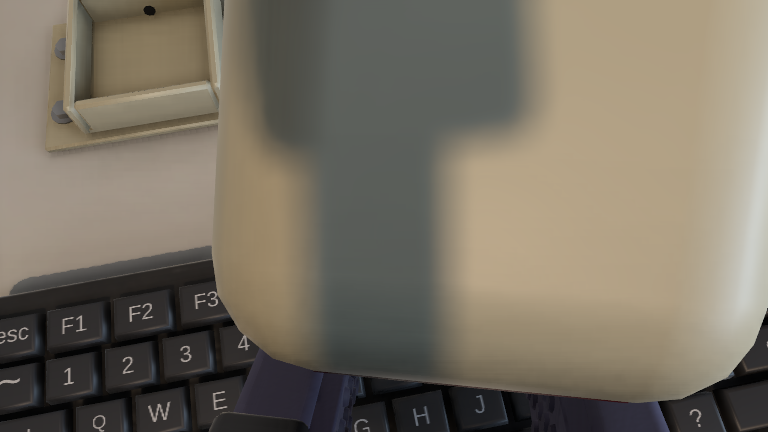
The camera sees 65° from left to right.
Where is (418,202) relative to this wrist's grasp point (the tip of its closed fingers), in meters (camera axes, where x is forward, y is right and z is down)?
(-0.116, -0.015, 0.008)

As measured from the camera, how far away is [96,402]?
0.736ft

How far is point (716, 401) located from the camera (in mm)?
223

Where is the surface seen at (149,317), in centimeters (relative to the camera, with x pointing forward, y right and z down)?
(23.0, -9.0, 3.9)

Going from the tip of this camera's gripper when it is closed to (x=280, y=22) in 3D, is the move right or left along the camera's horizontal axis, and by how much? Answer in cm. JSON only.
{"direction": "left", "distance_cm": 2.7}

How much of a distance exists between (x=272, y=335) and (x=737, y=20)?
48 millimetres

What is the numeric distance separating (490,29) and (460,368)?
0.030 meters

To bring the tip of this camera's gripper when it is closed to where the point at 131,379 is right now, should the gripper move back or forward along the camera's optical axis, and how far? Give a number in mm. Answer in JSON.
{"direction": "forward", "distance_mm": 55}

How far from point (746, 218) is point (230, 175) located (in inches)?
1.77

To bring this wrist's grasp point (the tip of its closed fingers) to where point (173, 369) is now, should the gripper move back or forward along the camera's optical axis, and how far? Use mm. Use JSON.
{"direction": "forward", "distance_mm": 56}

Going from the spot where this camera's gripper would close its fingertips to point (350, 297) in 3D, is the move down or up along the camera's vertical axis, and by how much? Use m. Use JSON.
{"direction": "down", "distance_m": 0.017}

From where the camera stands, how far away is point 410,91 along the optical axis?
0.050 meters

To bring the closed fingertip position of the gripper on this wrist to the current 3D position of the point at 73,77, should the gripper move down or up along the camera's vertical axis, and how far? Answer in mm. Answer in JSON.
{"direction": "up", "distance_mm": 55}

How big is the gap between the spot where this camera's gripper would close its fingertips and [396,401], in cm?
9.4

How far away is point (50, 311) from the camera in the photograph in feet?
0.760

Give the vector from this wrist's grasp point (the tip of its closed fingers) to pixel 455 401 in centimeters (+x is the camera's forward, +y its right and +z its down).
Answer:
(5.1, 0.8, 7.7)

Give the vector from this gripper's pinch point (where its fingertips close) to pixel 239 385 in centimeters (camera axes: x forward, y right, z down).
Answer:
(5.4, -7.1, 7.2)

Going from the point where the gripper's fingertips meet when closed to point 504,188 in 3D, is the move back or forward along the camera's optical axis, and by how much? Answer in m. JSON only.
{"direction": "back", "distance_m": 0.117}

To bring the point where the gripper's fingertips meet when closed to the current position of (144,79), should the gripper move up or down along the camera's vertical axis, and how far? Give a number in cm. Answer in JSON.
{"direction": "up", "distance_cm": 5.8}

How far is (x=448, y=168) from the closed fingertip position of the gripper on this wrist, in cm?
11.7
